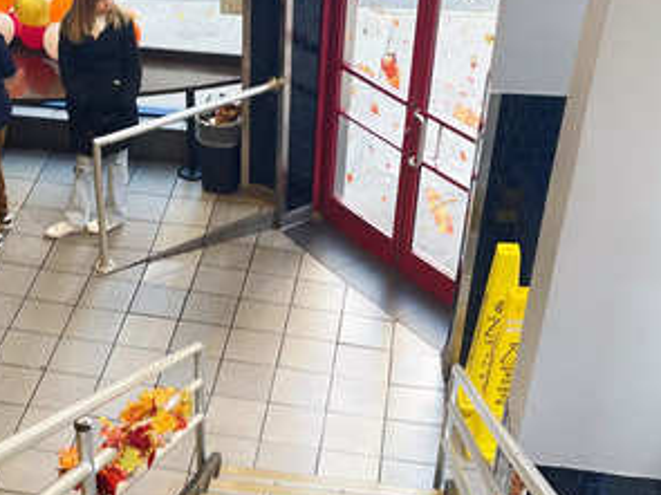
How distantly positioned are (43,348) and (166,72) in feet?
7.21

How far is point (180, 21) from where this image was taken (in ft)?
25.3

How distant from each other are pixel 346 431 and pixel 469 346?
2.53 feet

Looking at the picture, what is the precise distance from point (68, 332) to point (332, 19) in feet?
7.89

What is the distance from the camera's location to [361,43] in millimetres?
7077

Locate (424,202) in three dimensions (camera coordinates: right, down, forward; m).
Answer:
(0.53, -0.25, 6.97)

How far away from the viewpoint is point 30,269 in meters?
6.85

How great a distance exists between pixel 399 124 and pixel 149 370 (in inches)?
125

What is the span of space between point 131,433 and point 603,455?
1.64m

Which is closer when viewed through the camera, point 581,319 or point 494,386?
point 581,319

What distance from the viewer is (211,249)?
720 cm

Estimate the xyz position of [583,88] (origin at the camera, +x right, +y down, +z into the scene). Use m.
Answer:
(0.69, -0.43, 3.40)

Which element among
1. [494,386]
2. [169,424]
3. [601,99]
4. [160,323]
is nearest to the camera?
[601,99]

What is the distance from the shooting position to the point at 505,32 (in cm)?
509

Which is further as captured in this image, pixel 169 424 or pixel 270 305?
pixel 270 305

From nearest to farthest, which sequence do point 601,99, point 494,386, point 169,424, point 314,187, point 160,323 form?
point 601,99 → point 169,424 → point 494,386 → point 160,323 → point 314,187

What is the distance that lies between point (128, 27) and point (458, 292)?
2.35 meters

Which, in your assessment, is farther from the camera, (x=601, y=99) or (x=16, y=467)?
(x=16, y=467)

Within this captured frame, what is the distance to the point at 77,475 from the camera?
9.97ft

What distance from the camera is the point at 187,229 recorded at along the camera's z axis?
24.1ft

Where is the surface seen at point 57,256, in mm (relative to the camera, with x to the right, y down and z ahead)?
(-1621, 52, 6977)

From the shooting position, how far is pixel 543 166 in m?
5.39

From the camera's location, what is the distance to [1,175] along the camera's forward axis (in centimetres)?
708
